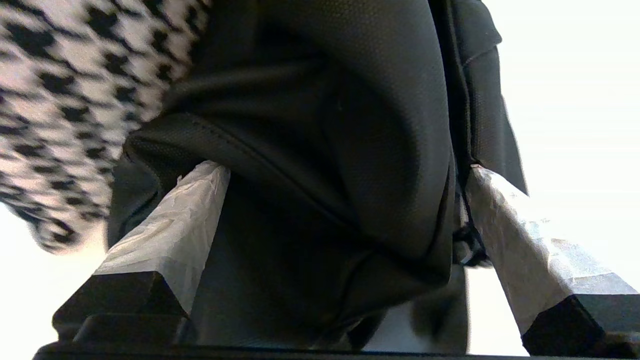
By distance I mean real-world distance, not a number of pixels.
(1) Next, the distance between the spot at pixel (508, 344) and the spot at pixel (43, 322). Reply in plain English.
Solution: Measured point to point, the spot at pixel (508, 344) and the spot at pixel (43, 322) are 363 millimeters apart.
(2) Next, the distance between the spot at pixel (505, 332) and the spot at pixel (45, 267). Reply in plain English.
Solution: Measured point to point, the spot at pixel (505, 332) and the spot at pixel (45, 267) are 374 millimeters apart.
(3) Next, the distance between the spot at pixel (24, 264) and the spot at pixel (71, 271). Reply in plain English.
Solution: Measured point to point, the spot at pixel (24, 264) and the spot at pixel (71, 271) are 26 millimeters apart.
(4) From the camera's point of view, is the spot at pixel (45, 267) or the spot at pixel (508, 344) farther away? Reply in plain English.
Solution: Depth comparison of the spot at pixel (508, 344) and the spot at pixel (45, 267): the farther is the spot at pixel (508, 344).
